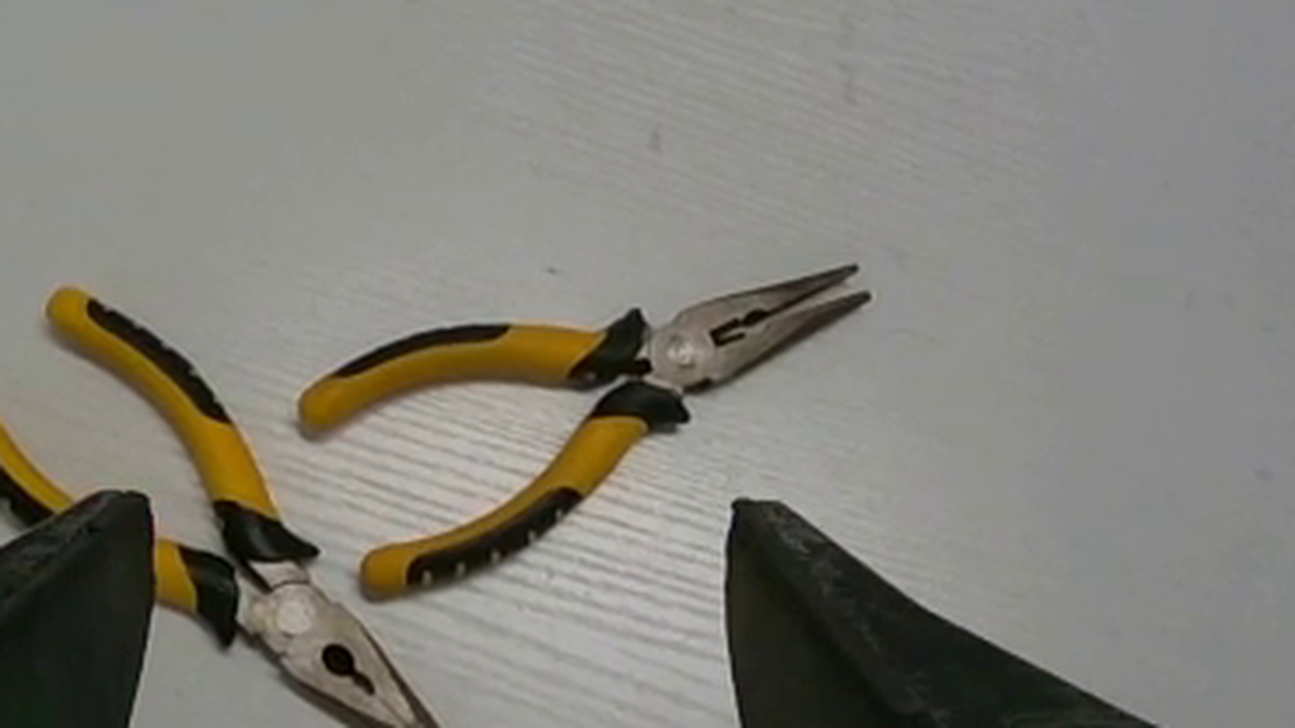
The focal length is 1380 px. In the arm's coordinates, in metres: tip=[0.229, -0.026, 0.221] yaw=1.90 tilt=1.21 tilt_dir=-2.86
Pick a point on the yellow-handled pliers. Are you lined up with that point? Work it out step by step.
Yellow-handled pliers: pixel (323, 649)
Where the gripper would land if lowered straight down: (352, 694)
Offset right in the image ≈ -0.008 m
Offset up in the image ≈ 0.011 m
Image right, in the arm's axes = (cos(yaw), sin(yaw)) = (cos(1.90), sin(1.90)) = (-0.323, 0.946)
Image up, in the arm's axes = (-sin(yaw), cos(yaw)) = (-0.946, -0.323)
Move = offset right · image right + offset up · image up = -0.008 · (-0.323, 0.946) + 0.011 · (-0.946, -0.323) = (-0.008, -0.011) m
Target = tip + move = (0.229, -0.026) + (-0.008, -0.011) = (0.221, -0.037) m
Length of the move = √((-0.008)² + (-0.011)²) = 0.014 m
Lined up (within 0.02 m)? 0.014 < 0.02, so yes
